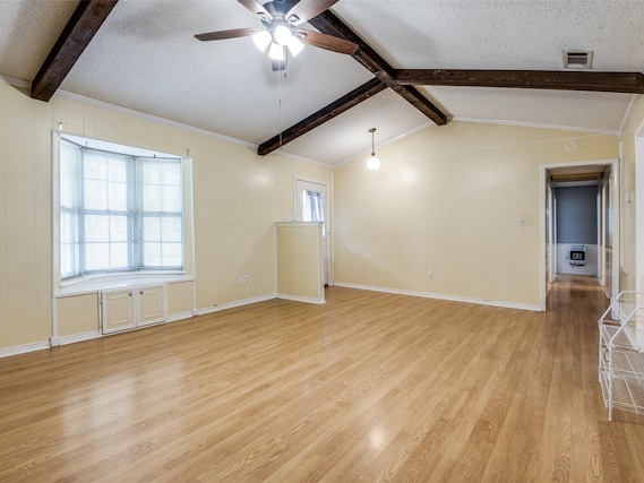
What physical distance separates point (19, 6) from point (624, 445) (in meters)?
5.00

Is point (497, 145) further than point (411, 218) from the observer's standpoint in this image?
No

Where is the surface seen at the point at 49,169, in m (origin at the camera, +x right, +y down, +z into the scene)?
(-2.87, -0.77, 3.65)

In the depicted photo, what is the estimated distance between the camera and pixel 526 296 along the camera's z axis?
4933 millimetres

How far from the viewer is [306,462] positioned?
176 centimetres

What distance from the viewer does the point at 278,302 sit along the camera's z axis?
5710mm

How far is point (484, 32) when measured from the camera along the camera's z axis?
2772mm

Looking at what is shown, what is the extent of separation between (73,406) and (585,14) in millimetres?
4551

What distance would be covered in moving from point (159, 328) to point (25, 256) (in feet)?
5.13

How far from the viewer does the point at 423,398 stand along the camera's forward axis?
2386 millimetres

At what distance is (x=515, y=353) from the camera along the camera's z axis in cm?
320

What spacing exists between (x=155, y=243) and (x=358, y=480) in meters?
4.47

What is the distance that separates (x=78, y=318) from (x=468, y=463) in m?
4.07

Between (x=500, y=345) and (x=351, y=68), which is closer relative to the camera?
(x=500, y=345)

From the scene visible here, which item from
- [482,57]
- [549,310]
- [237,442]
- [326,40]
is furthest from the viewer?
[549,310]

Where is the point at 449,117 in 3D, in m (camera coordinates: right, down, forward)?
(2.17, -2.10, 5.56)

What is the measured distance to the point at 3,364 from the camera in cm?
318

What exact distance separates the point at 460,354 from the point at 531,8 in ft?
9.55

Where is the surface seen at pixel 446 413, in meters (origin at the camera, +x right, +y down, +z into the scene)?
(0.83, 1.14, 2.19)

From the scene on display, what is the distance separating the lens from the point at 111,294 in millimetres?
4063

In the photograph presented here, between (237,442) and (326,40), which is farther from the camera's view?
(326,40)

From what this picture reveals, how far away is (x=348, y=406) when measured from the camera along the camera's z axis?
2303 millimetres

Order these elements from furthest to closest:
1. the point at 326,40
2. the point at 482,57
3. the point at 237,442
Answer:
the point at 482,57 > the point at 326,40 > the point at 237,442
